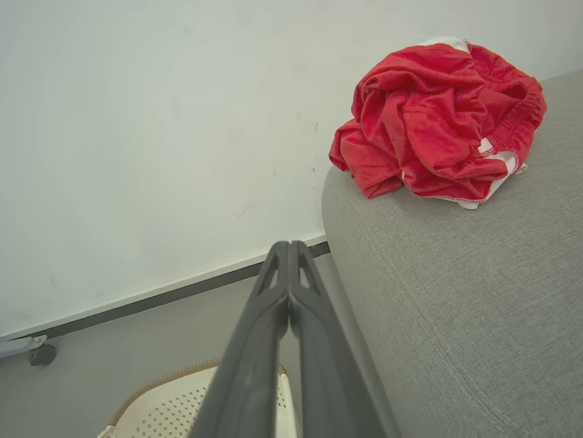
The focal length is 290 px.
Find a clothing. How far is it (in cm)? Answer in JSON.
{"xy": [440, 121], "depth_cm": 26.9}
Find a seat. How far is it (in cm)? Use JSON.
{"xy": [518, 274], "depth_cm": 22.9}
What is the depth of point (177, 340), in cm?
75.1
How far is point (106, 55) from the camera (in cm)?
53.3
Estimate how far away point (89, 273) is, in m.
0.79
